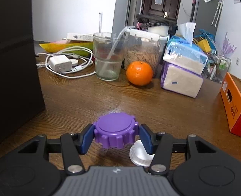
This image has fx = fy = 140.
camera to the straw seen at [113, 47] distance pls Answer: Somewhere near 31.3 centimeters.
Which is more close to camera, the wooden table seen at [83, 98] or the white ribbed cap seen at [140, 156]? Answer: The white ribbed cap.
Distance from the straw seen at [113, 47] to the white ribbed cap seen at [140, 156]? Answer: Estimated: 23.9 centimeters.
pixel [119, 20] further than 500 centimeters from cam
Reply YES or NO. Answer: NO
How far is the wooden table seen at [83, 98] to pixel [17, 18]? Answer: Roughly 19.8 centimeters.
